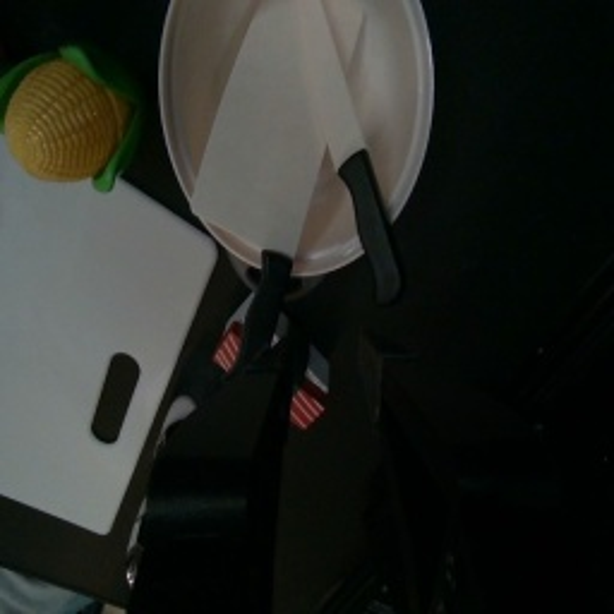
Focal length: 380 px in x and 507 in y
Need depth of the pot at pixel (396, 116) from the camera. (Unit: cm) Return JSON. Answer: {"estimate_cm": 17.4}
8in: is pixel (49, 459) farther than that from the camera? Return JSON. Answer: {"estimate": true}
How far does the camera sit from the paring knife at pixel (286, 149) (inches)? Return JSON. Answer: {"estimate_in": 6.7}
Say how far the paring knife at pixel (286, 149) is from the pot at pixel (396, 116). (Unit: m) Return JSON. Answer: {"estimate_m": 0.053}
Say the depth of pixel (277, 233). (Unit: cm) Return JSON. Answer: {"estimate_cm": 17.7}
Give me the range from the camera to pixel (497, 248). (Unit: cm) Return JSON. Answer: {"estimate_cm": 23.3}
